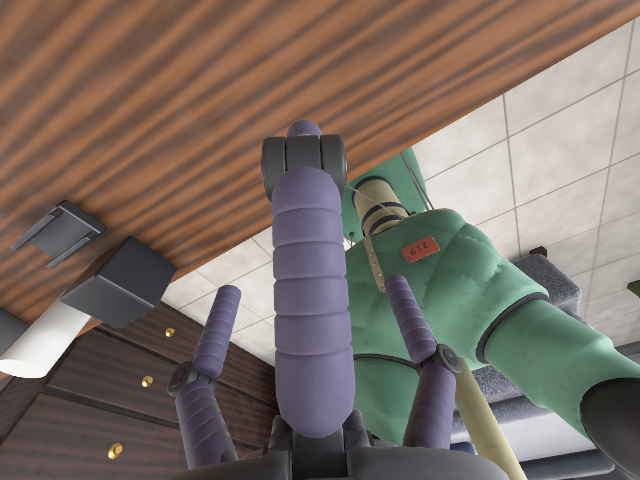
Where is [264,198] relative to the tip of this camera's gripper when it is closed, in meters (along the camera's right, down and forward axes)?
(-0.077, -0.066, 0.229)

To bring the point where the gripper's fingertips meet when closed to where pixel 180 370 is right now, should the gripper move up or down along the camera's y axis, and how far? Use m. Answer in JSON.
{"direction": "down", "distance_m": 0.053}

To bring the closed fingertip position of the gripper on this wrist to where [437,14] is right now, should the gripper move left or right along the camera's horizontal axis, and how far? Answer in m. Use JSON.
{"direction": "right", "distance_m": 0.123}

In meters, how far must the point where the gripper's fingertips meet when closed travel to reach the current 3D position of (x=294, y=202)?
0.091

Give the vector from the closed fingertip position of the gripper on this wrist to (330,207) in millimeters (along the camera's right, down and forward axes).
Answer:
(7, -11, -88)

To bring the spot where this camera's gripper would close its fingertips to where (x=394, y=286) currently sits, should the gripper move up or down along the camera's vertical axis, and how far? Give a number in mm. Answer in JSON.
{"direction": "down", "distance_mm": 22}

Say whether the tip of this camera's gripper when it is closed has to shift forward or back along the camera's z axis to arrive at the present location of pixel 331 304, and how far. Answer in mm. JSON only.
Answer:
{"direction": "back", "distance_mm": 93}

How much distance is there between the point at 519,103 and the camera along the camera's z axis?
3.429 ft

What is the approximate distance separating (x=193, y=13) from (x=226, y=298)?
0.277 m

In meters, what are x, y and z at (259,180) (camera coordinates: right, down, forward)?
(-0.085, -0.083, 0.343)

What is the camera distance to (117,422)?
1178 millimetres

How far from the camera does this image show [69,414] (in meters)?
1.055

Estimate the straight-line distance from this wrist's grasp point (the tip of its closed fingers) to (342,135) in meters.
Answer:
0.230

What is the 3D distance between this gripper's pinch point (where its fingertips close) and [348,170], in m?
0.237

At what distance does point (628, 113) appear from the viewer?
109.9 cm

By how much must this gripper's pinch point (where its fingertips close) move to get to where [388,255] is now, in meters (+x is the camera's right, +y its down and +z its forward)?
(0.154, 0.029, 0.402)

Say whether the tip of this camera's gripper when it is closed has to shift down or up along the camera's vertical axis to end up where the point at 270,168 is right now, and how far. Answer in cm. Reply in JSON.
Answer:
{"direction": "up", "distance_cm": 1.8}

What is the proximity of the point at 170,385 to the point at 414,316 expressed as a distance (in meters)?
0.116

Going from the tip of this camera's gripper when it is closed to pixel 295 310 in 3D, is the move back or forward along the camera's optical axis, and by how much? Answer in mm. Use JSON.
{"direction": "back", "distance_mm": 93}

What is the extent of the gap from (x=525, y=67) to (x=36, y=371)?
780 millimetres
